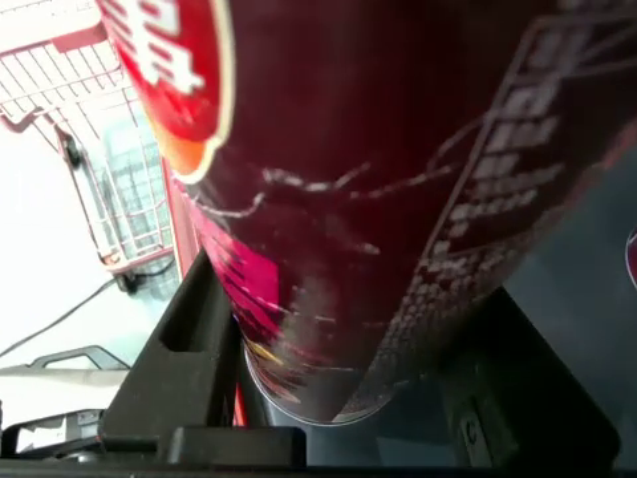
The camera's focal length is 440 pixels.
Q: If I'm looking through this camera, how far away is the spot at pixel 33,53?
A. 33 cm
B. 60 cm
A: B
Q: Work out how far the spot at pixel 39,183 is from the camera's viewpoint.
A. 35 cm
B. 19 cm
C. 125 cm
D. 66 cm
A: C
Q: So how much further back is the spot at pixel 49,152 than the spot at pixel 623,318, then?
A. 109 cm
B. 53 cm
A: A
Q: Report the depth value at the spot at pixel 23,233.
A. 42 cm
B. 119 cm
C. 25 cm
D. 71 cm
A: B
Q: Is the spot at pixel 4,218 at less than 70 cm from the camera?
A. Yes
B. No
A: B
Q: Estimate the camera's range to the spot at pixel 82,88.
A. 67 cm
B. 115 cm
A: A
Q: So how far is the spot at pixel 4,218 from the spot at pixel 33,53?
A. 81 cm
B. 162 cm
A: A
